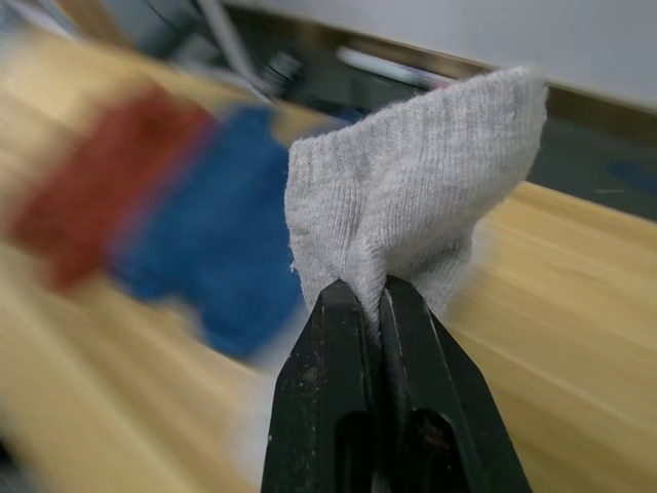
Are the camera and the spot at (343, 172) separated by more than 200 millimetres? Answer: no
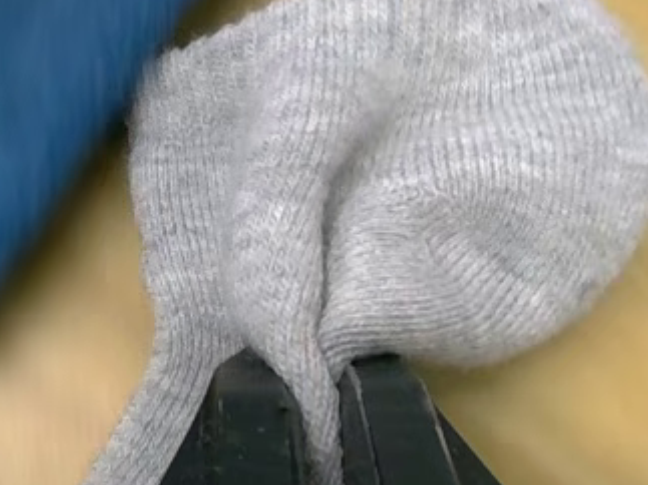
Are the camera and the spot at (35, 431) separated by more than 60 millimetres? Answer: yes
